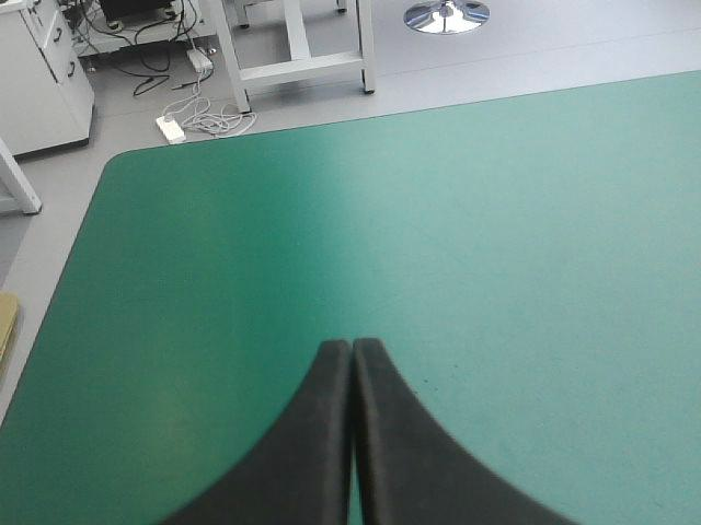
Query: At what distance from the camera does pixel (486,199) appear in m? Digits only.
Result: 0.600
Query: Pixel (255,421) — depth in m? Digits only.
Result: 0.435
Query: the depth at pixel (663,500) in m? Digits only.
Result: 0.360
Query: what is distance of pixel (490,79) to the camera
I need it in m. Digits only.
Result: 2.216
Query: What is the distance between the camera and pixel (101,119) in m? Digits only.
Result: 2.309
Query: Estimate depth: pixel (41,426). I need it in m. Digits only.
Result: 0.453
